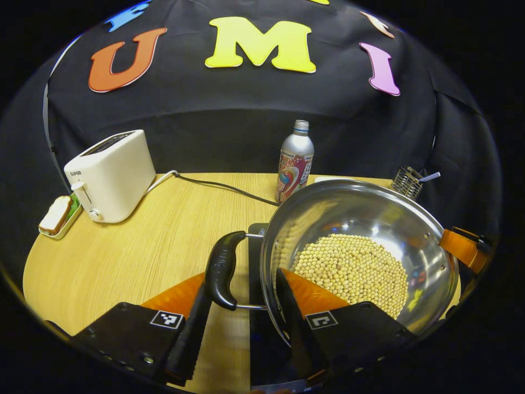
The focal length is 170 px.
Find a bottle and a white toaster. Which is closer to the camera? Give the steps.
Bottle: at (295, 162), depth ≈ 28.2 cm
White toaster: at (111, 175), depth ≈ 23.7 cm
Comparison: 23.7 < 28.2
Closer: white toaster
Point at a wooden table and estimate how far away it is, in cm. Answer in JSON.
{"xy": [131, 258], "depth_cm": 22.0}
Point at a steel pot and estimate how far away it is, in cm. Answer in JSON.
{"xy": [382, 219], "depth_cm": 21.5}
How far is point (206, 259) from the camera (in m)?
0.24
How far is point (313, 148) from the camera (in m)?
0.28
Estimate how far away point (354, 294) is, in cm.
15.0
